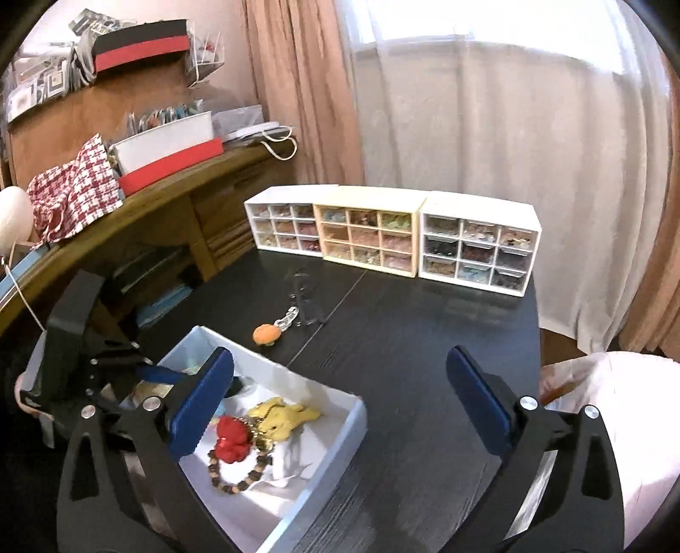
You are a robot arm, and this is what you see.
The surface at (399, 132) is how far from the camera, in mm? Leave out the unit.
797
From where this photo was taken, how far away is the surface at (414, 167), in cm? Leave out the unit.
84.9
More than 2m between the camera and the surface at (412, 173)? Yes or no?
no
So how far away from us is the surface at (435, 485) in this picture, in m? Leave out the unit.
0.163
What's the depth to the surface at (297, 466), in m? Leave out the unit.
0.196
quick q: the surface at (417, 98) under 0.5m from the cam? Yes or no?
no
